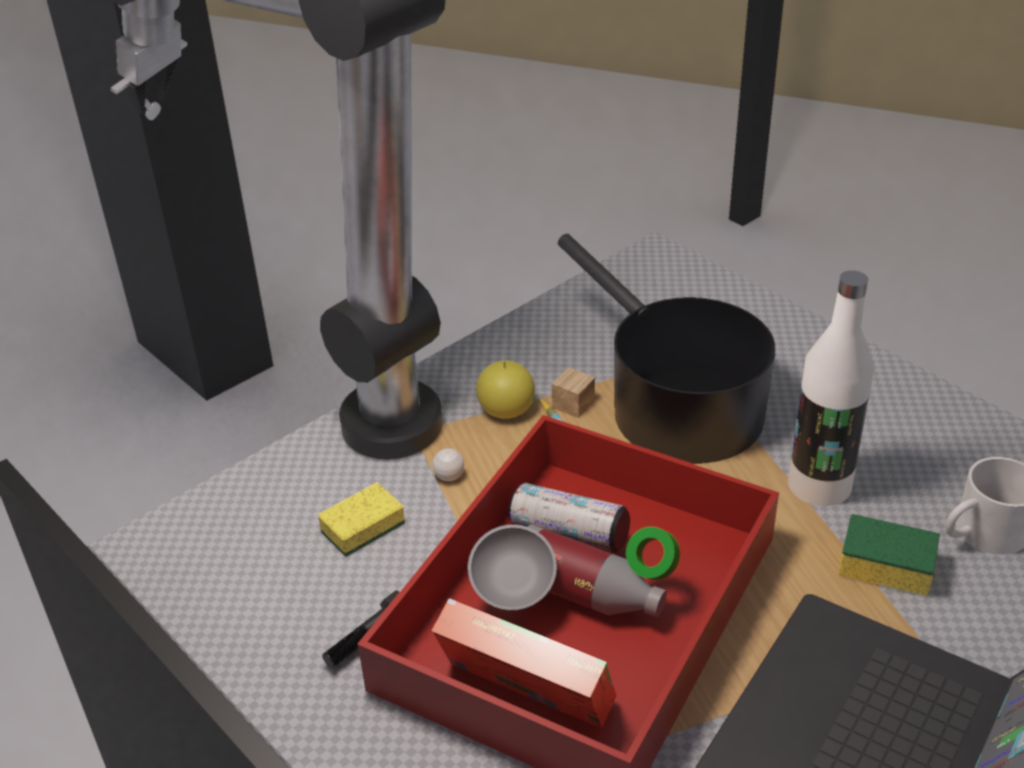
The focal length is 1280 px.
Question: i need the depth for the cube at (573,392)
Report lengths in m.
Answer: 1.64 m.

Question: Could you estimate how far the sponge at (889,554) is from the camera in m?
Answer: 1.40 m.

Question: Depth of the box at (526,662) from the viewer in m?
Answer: 1.24 m.

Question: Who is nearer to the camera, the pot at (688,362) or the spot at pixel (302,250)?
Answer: The pot at (688,362).

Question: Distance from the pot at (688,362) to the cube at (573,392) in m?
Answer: 0.19 m.

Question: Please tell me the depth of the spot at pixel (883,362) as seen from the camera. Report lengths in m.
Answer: 1.73 m.

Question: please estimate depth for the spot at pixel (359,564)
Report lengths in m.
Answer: 1.47 m.

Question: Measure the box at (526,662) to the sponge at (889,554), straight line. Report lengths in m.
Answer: 0.44 m.

